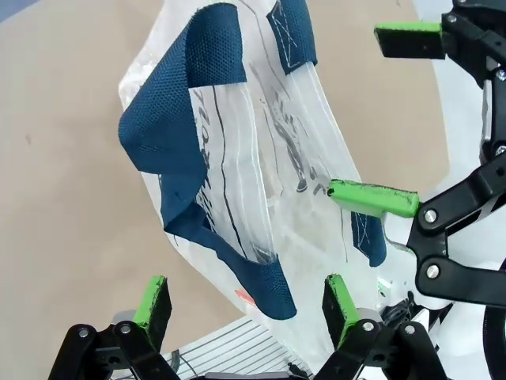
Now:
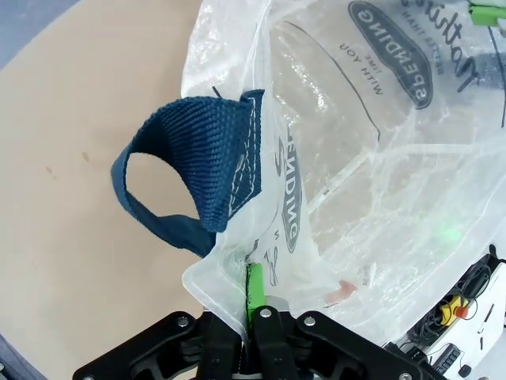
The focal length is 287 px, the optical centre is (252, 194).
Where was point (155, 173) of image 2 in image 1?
[84, 170]
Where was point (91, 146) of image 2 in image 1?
[34, 133]
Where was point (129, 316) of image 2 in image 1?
[43, 298]
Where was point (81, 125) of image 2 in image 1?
[30, 113]
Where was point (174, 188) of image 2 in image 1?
[98, 187]
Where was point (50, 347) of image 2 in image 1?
out of view
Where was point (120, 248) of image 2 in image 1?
[43, 233]
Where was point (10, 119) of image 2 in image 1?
out of view
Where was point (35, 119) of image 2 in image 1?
out of view
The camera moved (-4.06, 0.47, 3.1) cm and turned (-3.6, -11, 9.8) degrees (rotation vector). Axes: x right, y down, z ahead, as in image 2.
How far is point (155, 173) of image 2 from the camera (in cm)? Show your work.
Same point in image 1: (84, 170)
Lens distortion: too large to triangulate
Depth by eye ≈ 34.5 cm
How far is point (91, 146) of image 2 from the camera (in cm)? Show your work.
Same point in image 1: (34, 133)
Lens distortion: too large to triangulate
Depth by eye ≈ 31.8 cm
